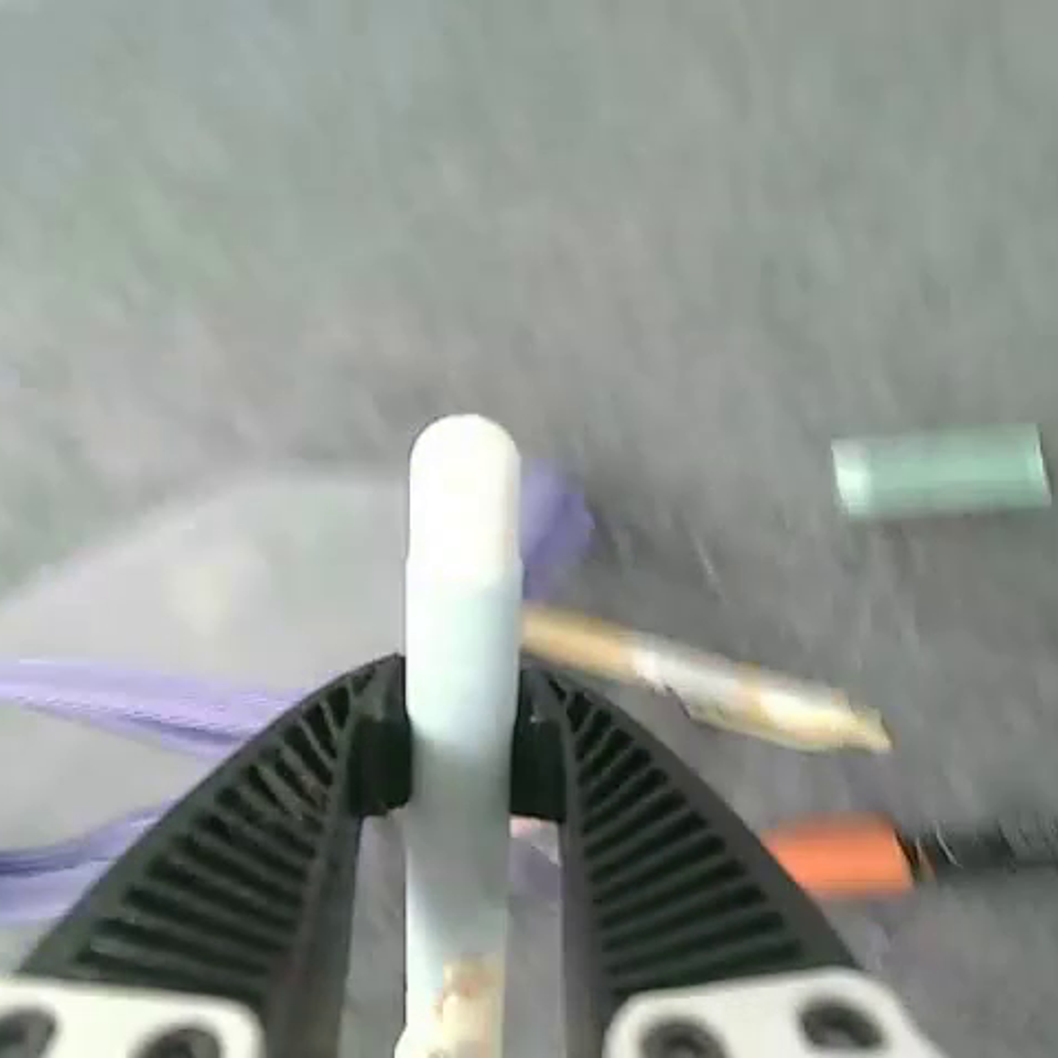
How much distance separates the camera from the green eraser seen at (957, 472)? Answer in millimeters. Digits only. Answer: 327
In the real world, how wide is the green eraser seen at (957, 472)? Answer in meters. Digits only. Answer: 0.028
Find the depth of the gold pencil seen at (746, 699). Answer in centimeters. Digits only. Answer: 30.7
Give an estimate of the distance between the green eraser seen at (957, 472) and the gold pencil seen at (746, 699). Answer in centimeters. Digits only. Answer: 10.4
